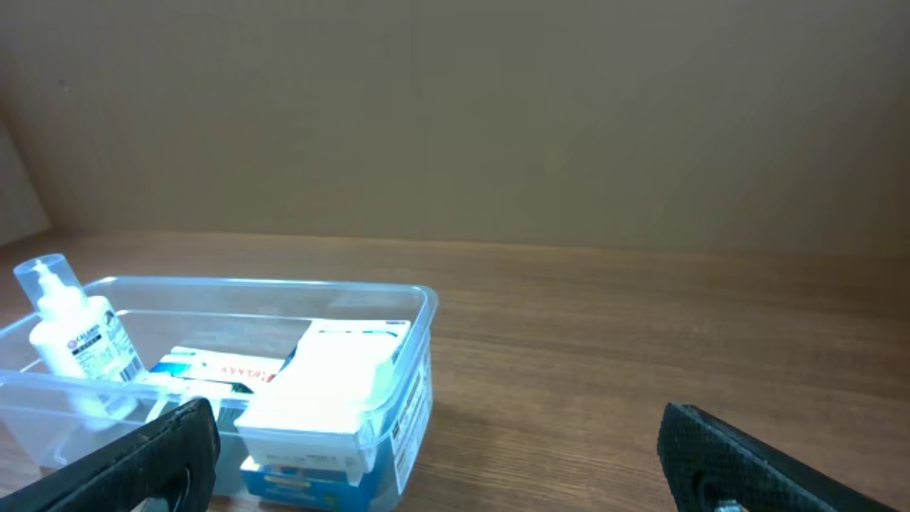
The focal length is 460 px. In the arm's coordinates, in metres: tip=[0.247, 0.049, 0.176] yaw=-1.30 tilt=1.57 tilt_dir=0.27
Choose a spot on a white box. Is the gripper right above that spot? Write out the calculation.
White box: pixel (334, 377)
Spot straight below the gripper: below the image
Error right in the image ≈ -0.082 m
Error up in the image ≈ 0.157 m
Image right, in the arm's axes = (cos(yaw), sin(yaw)) = (cos(-1.30), sin(-1.30)) = (0.267, -0.964)
Image up, in the arm's axes = (-sin(yaw), cos(yaw)) = (0.964, 0.267)
Move = error right × image right + error up × image up = -0.082 × (0.267, -0.964) + 0.157 × (0.964, 0.267) = (0.129, 0.121) m
Goal = tip + move = (0.247, 0.049) + (0.129, 0.121) = (0.376, 0.170) m
Distance to move = √(0.129² + 0.121²) = 0.177 m
Lined up (within 0.02 m)? 0.177 ≥ 0.02, so no
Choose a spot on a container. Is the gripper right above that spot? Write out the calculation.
Container: pixel (256, 285)
Spot straight below the gripper: below the image
Error right in the image ≈ -0.170 m
Error up in the image ≈ 0.262 m
Image right, in the arm's axes = (cos(yaw), sin(yaw)) = (cos(-1.30), sin(-1.30)) = (0.267, -0.964)
Image up, in the arm's axes = (-sin(yaw), cos(yaw)) = (0.964, 0.267)
Move = error right × image right + error up × image up = -0.170 × (0.267, -0.964) + 0.262 × (0.964, 0.267) = (0.207, 0.234) m
Goal = tip + move = (0.247, 0.049) + (0.207, 0.234) = (0.454, 0.283) m
Distance to move = √(0.207² + 0.234²) = 0.312 m
Lined up (within 0.02 m)? 0.312 ≥ 0.02, so no
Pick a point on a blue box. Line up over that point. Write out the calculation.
Blue box: pixel (307, 477)
Spot straight below the gripper: below the image
Error right in the image ≈ -0.094 m
Error up in the image ≈ 0.113 m
Image right, in the arm's axes = (cos(yaw), sin(yaw)) = (cos(-1.30), sin(-1.30)) = (0.267, -0.964)
Image up, in the arm's axes = (-sin(yaw), cos(yaw)) = (0.964, 0.267)
Move = error right × image right + error up × image up = -0.094 × (0.267, -0.964) + 0.113 × (0.964, 0.267) = (0.084, 0.121) m
Goal = tip + move = (0.247, 0.049) + (0.084, 0.121) = (0.331, 0.170) m
Distance to move = √(0.084² + 0.121²) = 0.147 m
Lined up already (within 0.02 m)? 0.147 ≥ 0.02, so no
